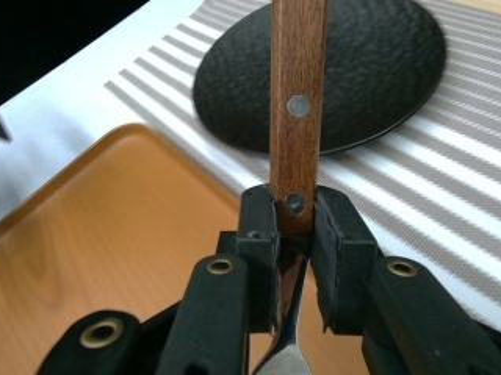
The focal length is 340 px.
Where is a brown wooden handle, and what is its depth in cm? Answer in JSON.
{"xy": [287, 127], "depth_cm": 8.0}
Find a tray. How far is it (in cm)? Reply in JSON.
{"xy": [97, 247], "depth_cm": 26.4}
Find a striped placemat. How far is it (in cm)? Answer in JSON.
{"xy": [467, 186], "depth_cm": 21.4}
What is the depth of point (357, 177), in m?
0.239
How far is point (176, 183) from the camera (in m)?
0.278
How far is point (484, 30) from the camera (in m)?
0.282
